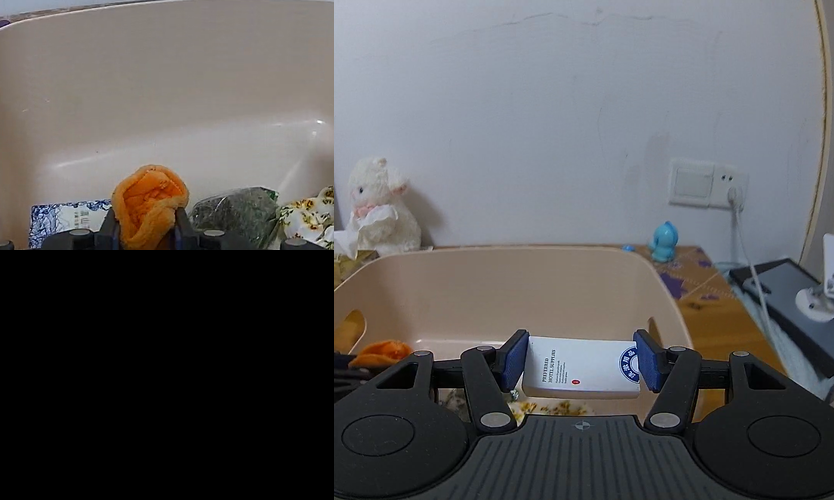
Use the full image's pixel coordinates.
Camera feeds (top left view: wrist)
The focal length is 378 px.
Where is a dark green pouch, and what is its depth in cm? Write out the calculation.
Pixel: (235, 208)
Edge pixels: (201, 200), (277, 223)
Size in the image = √((277 - 201)² + (223 - 200)²) = 79 px
Actual size ≈ 5.0 cm
Depth = focal length × actual size / size in the image = 378 × 5.0 / 79 = 23.9 cm
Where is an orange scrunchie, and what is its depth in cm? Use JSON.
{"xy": [147, 200], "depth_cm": 13.8}
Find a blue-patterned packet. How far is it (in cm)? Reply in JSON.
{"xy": [67, 215], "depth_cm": 21.8}
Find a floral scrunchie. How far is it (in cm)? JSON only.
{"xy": [331, 212], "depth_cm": 22.0}
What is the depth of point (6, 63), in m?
0.21
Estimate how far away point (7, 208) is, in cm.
20.2
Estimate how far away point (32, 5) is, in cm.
48.7
